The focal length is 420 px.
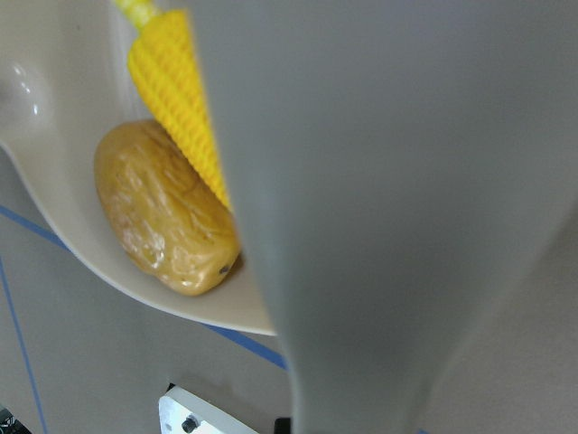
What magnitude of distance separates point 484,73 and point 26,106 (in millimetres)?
215

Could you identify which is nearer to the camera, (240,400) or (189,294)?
(189,294)

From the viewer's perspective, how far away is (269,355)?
0.270 metres

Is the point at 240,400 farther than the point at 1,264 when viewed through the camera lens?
No

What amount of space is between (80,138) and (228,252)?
10.5 centimetres

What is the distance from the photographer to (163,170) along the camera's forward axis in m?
0.196

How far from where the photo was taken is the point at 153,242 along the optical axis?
0.201m

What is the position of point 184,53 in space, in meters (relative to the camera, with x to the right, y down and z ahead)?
(-0.042, -0.065, 0.167)

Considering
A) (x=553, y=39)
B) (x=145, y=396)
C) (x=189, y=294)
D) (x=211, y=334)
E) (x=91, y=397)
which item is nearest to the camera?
(x=553, y=39)

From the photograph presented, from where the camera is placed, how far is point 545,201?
0.531 feet

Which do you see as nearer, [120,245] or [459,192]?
[459,192]

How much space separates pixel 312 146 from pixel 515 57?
0.270 ft

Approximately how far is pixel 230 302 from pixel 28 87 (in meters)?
0.151

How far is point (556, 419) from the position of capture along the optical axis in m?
0.182

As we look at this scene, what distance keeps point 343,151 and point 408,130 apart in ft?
0.086

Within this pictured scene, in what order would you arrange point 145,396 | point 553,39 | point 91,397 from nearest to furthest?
1. point 553,39
2. point 145,396
3. point 91,397

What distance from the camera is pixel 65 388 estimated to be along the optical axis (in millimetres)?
491

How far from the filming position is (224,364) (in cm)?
30.0

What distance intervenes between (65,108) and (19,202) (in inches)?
8.45

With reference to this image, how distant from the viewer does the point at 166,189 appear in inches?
7.69

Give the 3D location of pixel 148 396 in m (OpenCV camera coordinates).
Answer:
(-0.130, 0.165, 0.382)

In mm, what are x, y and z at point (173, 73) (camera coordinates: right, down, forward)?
(-47, -57, 169)

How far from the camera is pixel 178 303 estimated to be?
0.214 m
